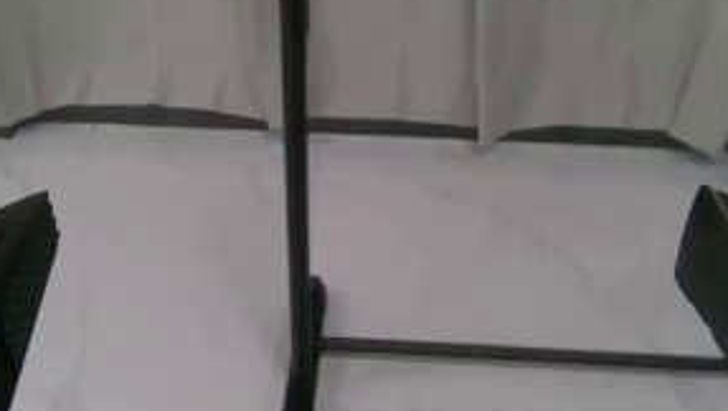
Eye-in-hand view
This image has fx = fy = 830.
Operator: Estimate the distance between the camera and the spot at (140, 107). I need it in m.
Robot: The z-distance from the camera to the spot at (140, 107) is 1.64 m.
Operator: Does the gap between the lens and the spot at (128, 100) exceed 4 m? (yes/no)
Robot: No.
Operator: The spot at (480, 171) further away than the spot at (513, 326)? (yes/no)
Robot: Yes.
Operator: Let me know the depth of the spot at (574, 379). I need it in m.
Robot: From where the picture was taken, the spot at (574, 379) is about 1.10 m away.
